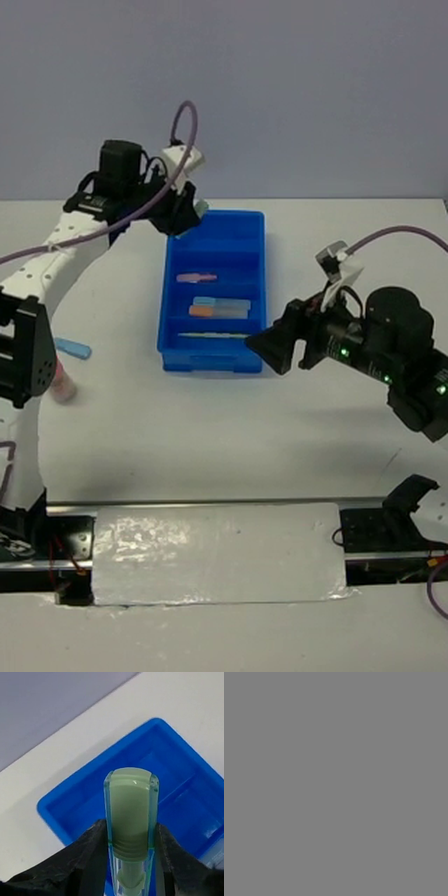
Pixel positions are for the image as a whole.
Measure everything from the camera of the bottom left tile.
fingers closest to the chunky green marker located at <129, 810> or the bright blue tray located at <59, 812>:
the chunky green marker
